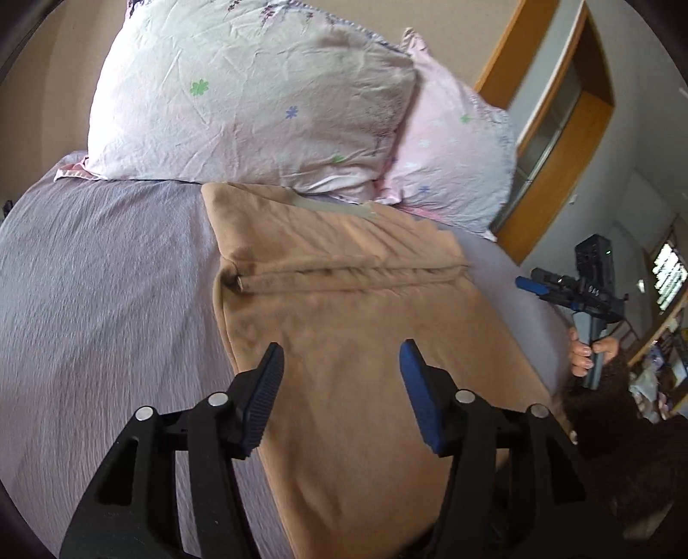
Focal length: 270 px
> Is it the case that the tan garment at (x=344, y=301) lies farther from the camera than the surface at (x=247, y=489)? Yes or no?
yes
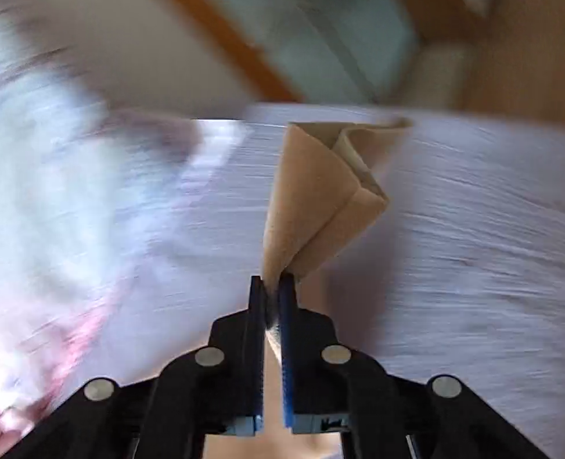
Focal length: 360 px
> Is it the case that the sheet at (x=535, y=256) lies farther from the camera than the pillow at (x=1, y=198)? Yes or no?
no
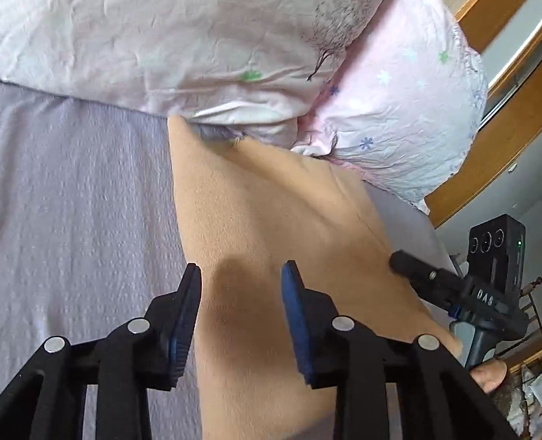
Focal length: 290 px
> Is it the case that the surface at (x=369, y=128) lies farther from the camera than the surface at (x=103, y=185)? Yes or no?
yes
